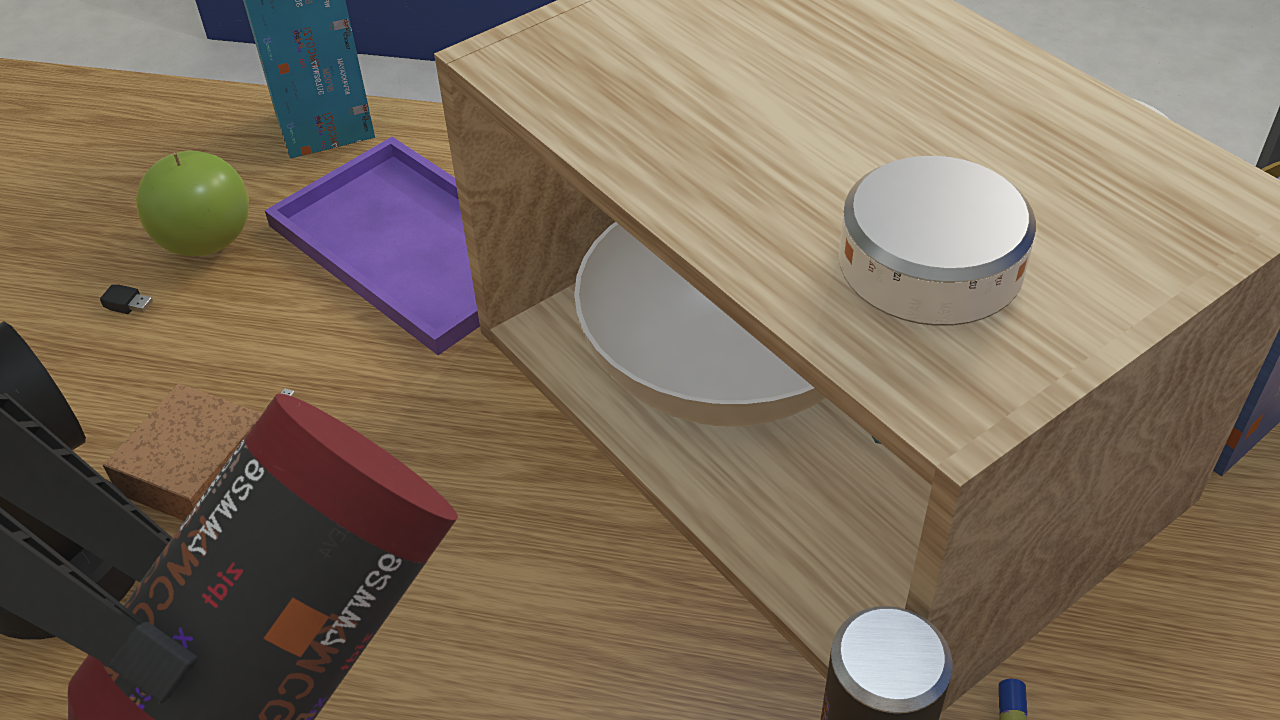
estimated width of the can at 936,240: 8.2 centimeters
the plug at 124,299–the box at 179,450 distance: 17.8 centimeters
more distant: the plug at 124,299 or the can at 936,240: the plug
